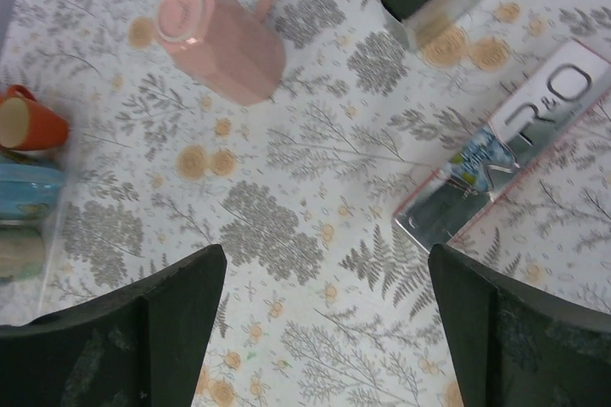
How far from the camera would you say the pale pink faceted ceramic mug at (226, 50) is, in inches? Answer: 12.0 inches
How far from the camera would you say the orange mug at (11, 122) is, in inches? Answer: 17.0 inches
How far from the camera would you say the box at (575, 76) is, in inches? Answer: 10.3 inches
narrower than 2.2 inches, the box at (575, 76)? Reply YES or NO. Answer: YES
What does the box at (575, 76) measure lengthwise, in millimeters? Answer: 186 millimeters
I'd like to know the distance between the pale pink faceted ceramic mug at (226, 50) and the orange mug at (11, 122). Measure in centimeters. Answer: 32.0 centimeters
